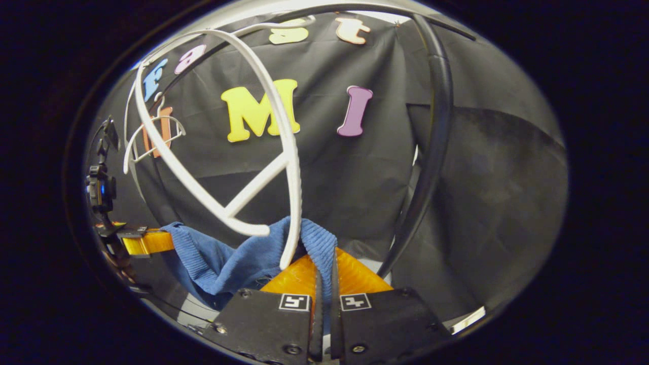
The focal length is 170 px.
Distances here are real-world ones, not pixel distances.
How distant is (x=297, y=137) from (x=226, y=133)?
35.6 cm

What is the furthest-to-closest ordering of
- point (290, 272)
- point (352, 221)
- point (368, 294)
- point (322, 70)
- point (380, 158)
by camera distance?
point (352, 221)
point (380, 158)
point (322, 70)
point (290, 272)
point (368, 294)

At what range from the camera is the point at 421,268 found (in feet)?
2.124

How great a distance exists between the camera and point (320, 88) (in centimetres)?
62.5

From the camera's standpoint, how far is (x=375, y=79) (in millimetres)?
613

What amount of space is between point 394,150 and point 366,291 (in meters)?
0.830

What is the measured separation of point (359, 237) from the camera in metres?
1.148

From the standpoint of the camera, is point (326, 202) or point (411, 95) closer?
point (411, 95)

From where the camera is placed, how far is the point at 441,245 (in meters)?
0.546

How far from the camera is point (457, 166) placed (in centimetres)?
45.5

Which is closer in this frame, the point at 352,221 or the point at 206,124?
the point at 206,124

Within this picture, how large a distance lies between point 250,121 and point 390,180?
0.803 m

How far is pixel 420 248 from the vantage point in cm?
67.8

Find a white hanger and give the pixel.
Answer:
(293, 177)

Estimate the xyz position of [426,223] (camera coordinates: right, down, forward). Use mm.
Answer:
(489, 202, 651)

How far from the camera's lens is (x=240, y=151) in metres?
0.687

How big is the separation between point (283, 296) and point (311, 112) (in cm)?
77.2

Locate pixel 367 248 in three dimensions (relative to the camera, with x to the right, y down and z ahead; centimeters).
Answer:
(35.3, 58.2, 121.4)
